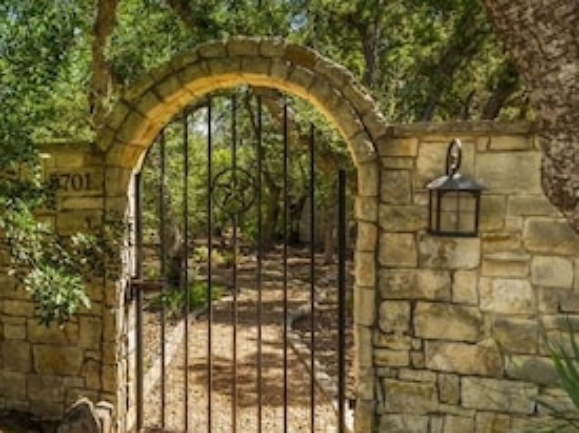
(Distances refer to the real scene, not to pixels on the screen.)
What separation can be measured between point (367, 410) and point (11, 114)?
8.69 feet

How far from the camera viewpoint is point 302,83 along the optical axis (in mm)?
3771

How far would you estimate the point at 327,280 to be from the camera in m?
12.4

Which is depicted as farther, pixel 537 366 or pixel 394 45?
pixel 394 45

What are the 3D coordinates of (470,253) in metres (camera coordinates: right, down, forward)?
(0.96, 0.20, 3.84)

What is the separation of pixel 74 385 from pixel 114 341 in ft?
1.46

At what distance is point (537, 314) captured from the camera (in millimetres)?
3828

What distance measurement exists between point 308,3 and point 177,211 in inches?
250

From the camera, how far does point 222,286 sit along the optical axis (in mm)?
10202

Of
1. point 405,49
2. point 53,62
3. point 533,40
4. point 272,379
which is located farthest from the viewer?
point 405,49

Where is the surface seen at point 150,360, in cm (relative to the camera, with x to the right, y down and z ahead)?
(-135, 139, 592)

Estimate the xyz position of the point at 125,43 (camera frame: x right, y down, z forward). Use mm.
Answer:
(-2353, -2498, 8568)

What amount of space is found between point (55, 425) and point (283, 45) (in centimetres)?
289

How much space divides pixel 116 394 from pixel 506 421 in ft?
7.53

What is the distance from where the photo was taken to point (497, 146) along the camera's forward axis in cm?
375

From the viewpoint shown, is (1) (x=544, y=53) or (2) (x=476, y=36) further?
(2) (x=476, y=36)

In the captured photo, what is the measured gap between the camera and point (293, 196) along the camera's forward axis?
787 inches

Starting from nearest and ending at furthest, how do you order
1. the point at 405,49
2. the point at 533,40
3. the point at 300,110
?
the point at 533,40 → the point at 300,110 → the point at 405,49

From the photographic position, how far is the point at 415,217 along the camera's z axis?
12.6ft

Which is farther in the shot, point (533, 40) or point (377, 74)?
point (377, 74)

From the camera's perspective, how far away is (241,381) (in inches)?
240

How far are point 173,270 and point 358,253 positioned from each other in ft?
22.4

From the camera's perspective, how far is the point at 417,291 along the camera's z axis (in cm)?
388
